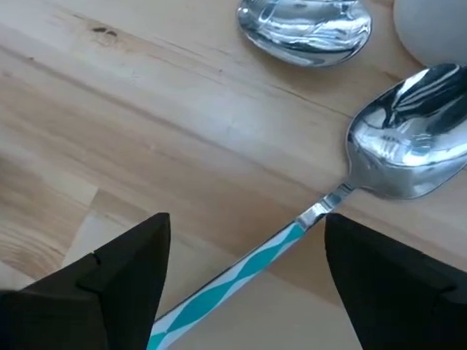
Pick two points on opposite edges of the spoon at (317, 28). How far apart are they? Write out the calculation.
Actual span: about 4.6 cm
Opposite edges: (241, 28), (370, 28)
Span in the image = 370 - 241 = 129 px
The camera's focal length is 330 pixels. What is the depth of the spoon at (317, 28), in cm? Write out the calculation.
Distance = focal length * actual span / span in the image = 330 * 4.6 / 129 = 11.8 cm
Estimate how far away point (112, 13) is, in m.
0.133
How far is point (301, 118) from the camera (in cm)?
12.3
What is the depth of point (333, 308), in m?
0.116
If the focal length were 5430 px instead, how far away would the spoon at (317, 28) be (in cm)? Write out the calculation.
Distance = focal length * actual span / span in the image = 5430 * 4.6 / 129 = 193.6 cm
